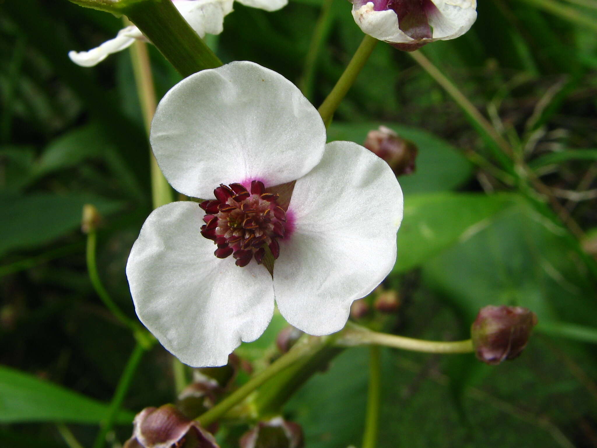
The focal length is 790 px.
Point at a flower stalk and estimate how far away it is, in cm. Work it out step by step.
Location: (399, 342)
Edges: (341, 335), (472, 349)
Size in pixels = √((472 - 341)² + (349 - 335)²) = 132 px
Real size ≈ 1.2 cm
Distance = focal length × real size / size in pixels = 790 × 1.2 / 132 = 7.2 cm
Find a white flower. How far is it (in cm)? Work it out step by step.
Location: (253, 217)
Edges: (219, 365), (289, 83)
Size in pixels = √((289 - 219)² + (365 - 83)²) = 291 px
Real size ≈ 2.3 cm
Distance = focal length × real size / size in pixels = 790 × 2.3 / 291 = 6.2 cm
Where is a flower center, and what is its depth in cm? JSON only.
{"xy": [243, 222], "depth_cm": 6.6}
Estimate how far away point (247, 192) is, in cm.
6.7
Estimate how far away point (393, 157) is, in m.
0.073
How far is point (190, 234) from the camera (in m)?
0.066
